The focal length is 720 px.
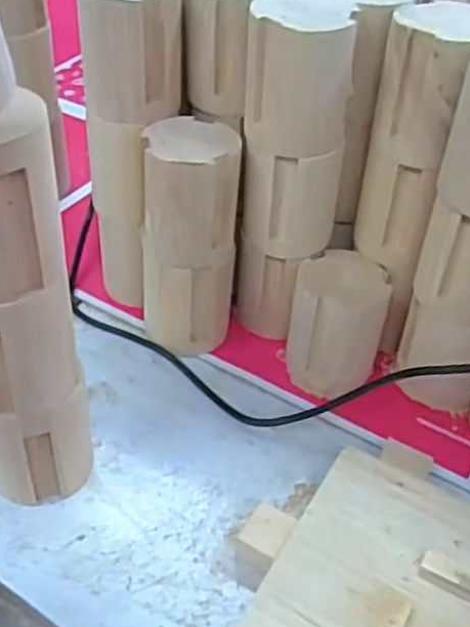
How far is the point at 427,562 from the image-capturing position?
1.580 feet

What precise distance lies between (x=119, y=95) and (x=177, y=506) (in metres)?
0.322

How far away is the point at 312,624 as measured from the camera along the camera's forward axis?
0.450 metres

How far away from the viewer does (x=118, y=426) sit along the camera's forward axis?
1.962 ft

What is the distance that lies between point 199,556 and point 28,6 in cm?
53.2

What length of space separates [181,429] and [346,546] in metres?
0.171

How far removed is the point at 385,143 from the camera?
0.554m

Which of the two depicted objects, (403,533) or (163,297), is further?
(163,297)

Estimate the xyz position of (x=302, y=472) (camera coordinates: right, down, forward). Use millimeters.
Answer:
(54, 127, 574)

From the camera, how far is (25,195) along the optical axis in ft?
1.254

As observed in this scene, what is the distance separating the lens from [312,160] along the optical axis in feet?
1.830

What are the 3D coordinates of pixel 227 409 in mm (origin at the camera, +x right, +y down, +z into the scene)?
(-6, 83, 619)

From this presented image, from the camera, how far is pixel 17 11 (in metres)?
0.679

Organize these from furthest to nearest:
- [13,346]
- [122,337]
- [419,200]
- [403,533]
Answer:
[122,337]
[419,200]
[403,533]
[13,346]

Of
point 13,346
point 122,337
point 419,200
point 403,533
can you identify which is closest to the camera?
point 13,346

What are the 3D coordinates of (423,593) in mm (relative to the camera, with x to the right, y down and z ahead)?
(121, 180, 465)

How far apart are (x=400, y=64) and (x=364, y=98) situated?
0.067 m

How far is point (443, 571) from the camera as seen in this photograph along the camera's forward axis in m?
0.476

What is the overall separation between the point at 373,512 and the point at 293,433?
111 millimetres

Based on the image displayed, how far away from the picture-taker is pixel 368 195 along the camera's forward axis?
1.971ft

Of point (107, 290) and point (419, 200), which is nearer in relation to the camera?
point (419, 200)

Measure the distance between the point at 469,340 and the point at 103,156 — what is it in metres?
0.339

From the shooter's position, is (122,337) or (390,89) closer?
(390,89)
